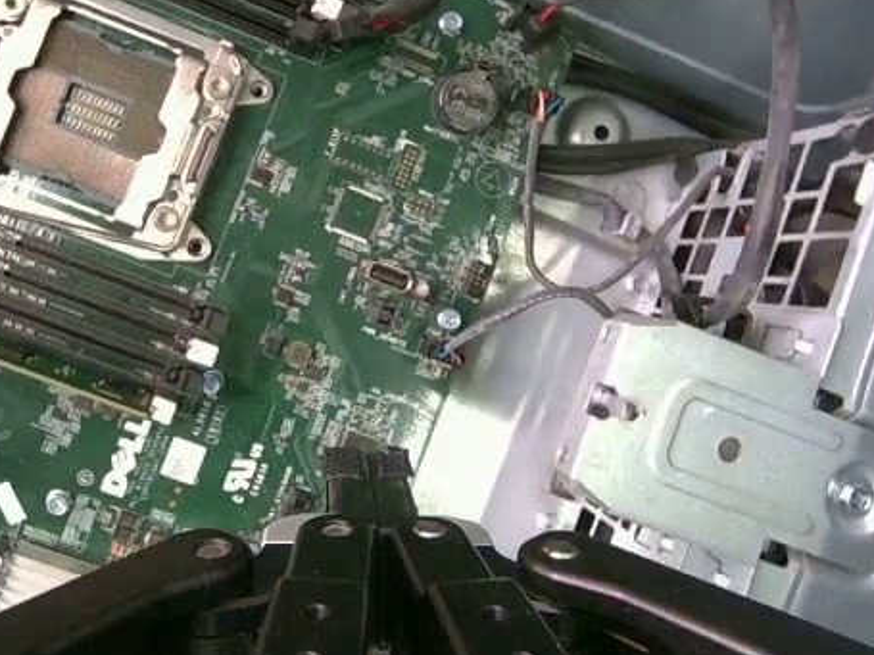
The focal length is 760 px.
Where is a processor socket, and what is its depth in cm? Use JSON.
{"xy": [89, 106], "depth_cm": 24.5}
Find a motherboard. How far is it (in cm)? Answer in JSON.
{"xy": [85, 244], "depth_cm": 24.5}
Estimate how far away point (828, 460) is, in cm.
18.5
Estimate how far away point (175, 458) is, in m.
0.25
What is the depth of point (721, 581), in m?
0.19
